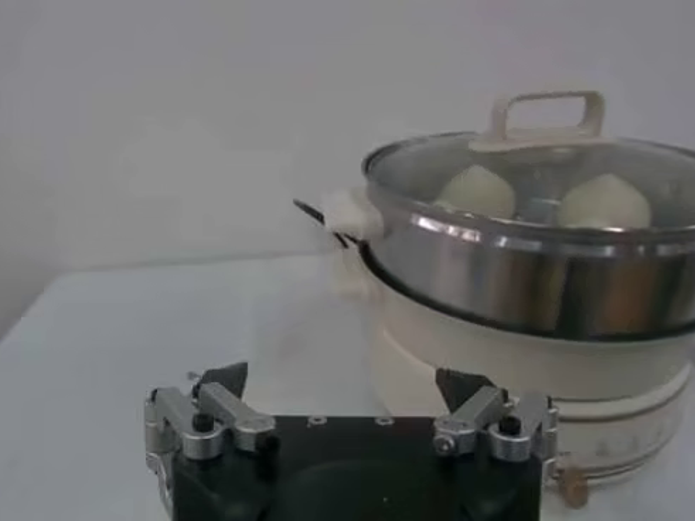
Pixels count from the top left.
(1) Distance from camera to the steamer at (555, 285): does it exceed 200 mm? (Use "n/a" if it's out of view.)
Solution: yes
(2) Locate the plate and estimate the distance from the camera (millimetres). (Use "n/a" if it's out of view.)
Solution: n/a
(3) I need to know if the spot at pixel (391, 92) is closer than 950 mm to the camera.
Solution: yes
